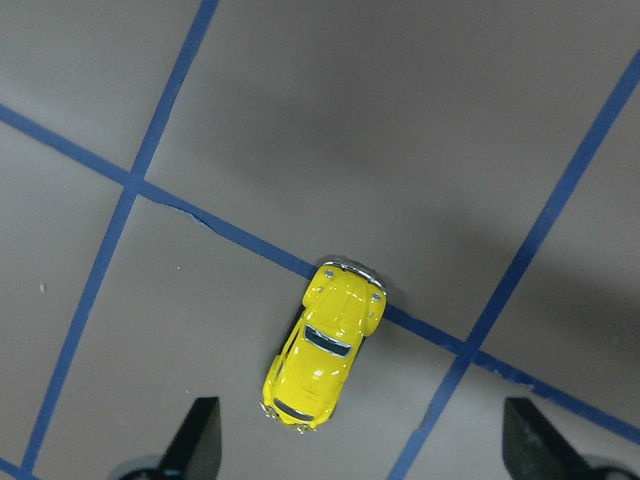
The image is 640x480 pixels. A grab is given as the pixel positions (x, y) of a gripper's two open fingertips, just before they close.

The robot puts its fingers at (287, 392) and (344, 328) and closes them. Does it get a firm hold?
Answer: No

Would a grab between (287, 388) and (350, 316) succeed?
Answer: No

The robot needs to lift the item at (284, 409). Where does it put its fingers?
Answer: [[272, 330], [364, 375]]

